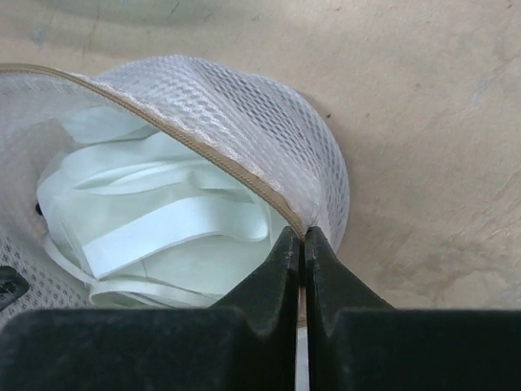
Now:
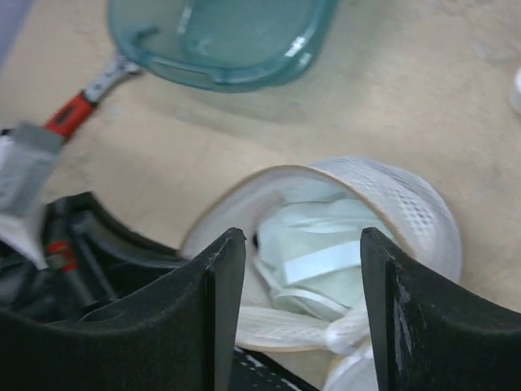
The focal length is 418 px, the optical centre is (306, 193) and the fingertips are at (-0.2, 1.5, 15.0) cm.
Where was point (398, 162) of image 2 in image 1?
[352, 63]
